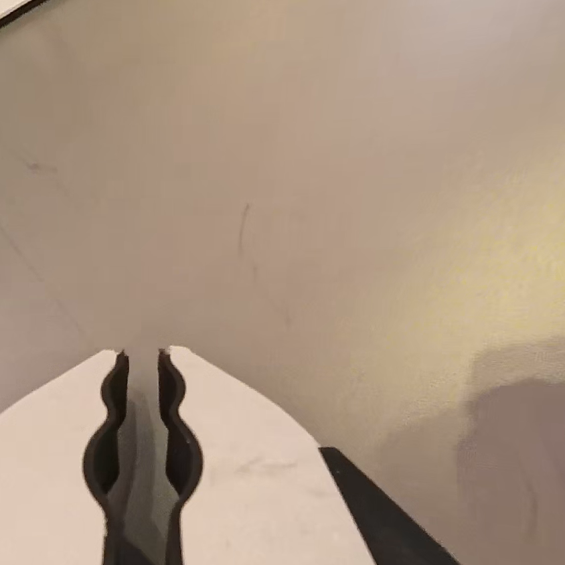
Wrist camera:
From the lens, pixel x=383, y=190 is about 200 mm away.
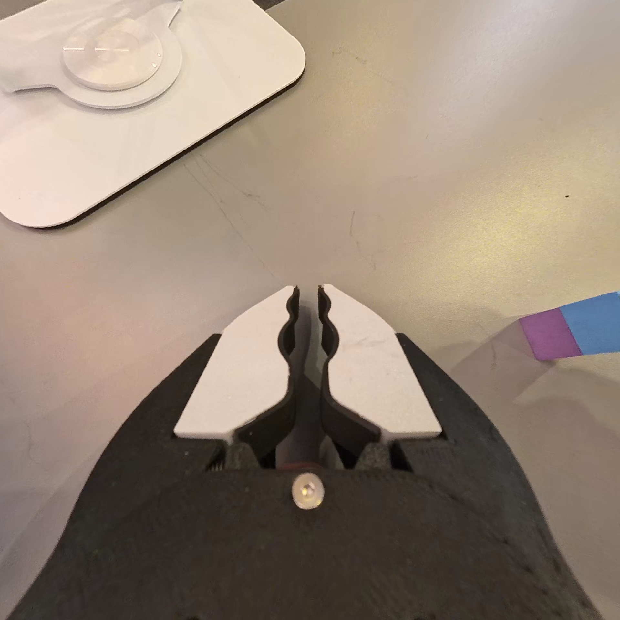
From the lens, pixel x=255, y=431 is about 66 mm away.
